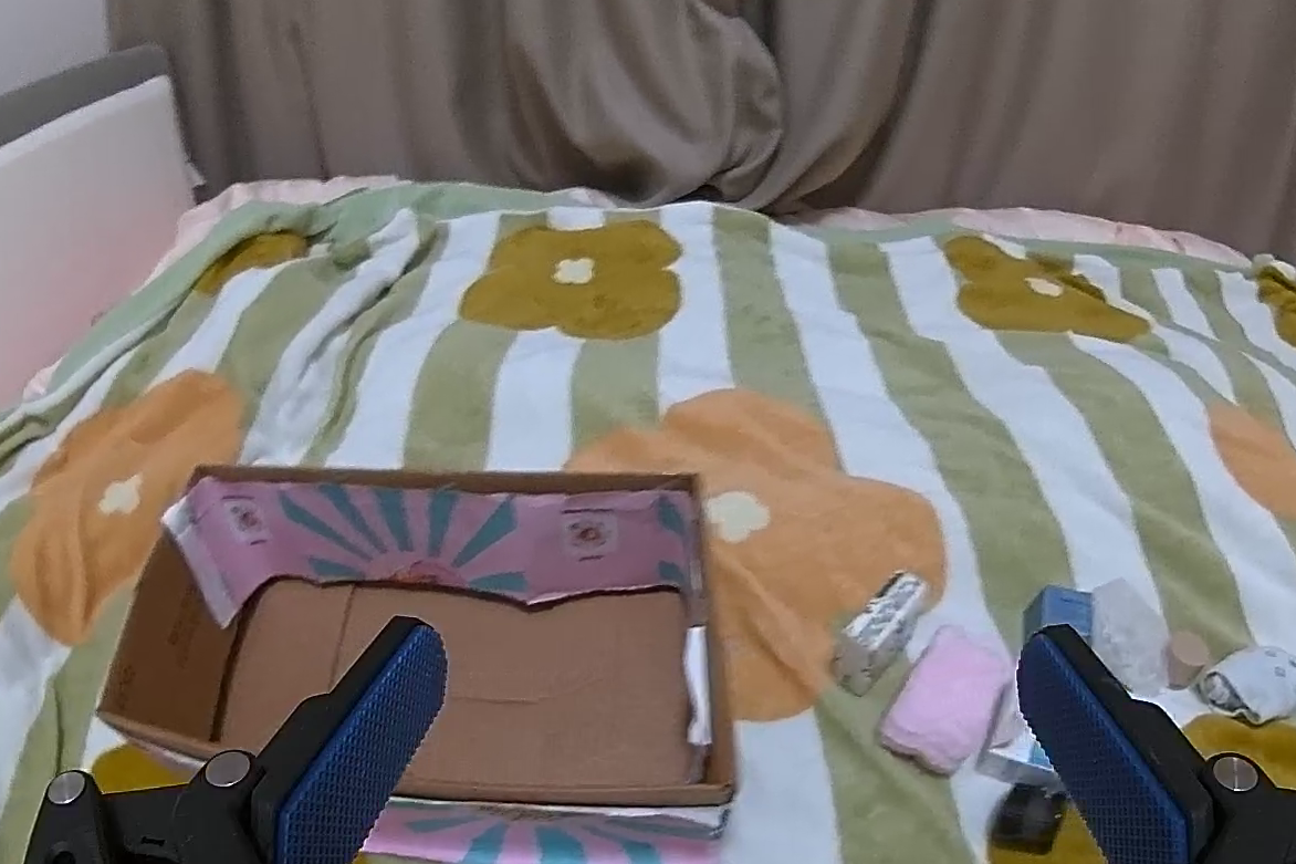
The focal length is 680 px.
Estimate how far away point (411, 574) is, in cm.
37.8
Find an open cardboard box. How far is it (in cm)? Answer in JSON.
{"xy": [469, 708], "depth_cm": 33.9}
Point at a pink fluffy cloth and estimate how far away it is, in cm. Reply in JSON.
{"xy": [944, 708], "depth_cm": 32.4}
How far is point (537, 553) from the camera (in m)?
0.361
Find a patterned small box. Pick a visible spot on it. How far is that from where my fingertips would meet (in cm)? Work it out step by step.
Where the fingertips would meet: at (732, 608), depth ≈ 13.1 cm
Patterned small box: at (880, 631), depth ≈ 35.1 cm
Ahead = object depth - fingertip depth = 35.1 - 13.1 = 22.0 cm
Right of the fingertips ≈ 8.0 cm
Down from the fingertips ≈ 7.3 cm
Total distance = sqrt(ahead^2 + right^2 + down^2) = sqrt(22.0^2 + 8.0^2 + 7.3^2) = 24.5 cm
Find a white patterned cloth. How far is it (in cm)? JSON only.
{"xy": [1260, 683], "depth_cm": 31.9}
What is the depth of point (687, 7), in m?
0.793
